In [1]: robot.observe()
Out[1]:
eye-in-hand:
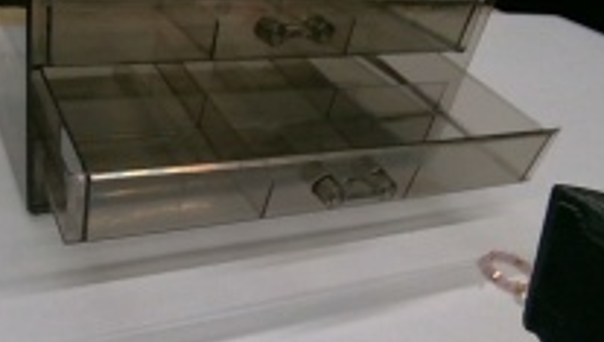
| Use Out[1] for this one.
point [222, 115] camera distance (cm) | 29.6 |
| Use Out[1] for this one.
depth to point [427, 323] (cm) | 27.3 |
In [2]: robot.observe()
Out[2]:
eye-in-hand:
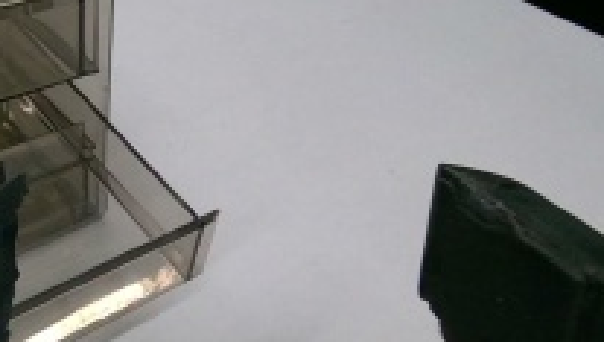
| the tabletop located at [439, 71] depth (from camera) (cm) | 40.7 |
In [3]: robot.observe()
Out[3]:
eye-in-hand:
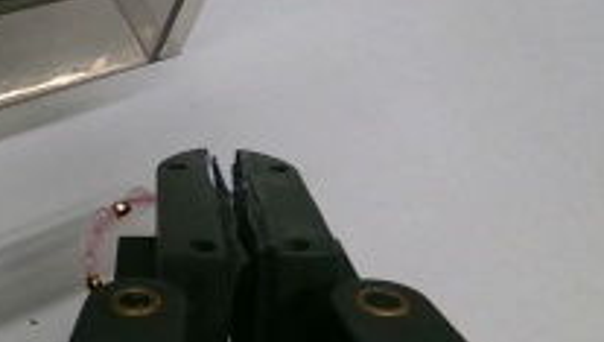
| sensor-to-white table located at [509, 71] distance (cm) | 21.8 |
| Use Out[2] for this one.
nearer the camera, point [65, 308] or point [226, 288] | point [65, 308] |
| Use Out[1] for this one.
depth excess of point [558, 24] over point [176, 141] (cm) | 45.3 |
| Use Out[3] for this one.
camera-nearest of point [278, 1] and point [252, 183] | point [252, 183] |
